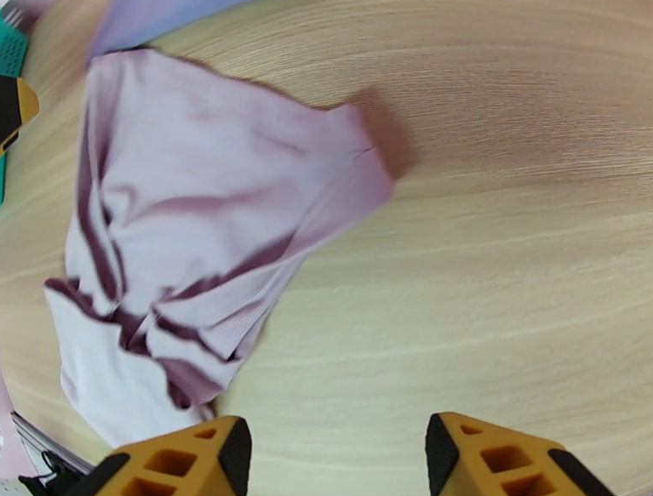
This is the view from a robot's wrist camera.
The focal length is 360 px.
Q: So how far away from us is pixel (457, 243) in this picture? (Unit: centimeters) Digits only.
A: 18.8
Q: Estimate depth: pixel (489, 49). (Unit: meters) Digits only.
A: 0.170
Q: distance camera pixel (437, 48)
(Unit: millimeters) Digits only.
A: 179
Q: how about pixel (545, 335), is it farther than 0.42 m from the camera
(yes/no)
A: No
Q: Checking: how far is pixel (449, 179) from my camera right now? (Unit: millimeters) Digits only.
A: 186
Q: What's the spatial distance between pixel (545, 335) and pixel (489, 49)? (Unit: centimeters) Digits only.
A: 17.2
